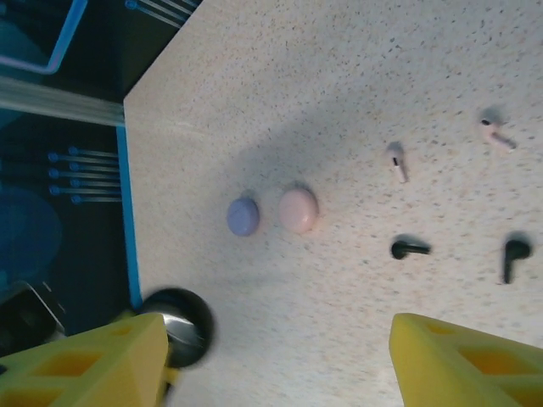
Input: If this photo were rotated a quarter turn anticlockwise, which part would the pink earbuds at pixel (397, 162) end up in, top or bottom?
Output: top
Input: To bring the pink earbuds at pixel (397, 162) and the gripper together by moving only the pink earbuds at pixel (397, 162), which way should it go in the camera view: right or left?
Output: left
